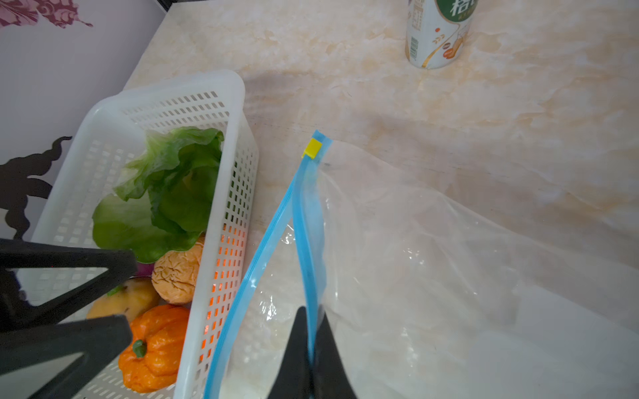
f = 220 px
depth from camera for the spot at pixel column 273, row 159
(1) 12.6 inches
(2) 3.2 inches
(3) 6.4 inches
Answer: 1
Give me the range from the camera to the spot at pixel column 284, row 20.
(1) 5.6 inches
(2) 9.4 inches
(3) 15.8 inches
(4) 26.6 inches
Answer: 3
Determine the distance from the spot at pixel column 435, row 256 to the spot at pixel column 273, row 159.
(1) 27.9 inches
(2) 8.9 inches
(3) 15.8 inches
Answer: 2
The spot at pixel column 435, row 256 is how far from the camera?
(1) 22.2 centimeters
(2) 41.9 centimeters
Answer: 1
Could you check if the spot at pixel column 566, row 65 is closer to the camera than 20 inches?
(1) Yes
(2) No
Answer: 1
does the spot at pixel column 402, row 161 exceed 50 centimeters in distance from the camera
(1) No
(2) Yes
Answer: 1
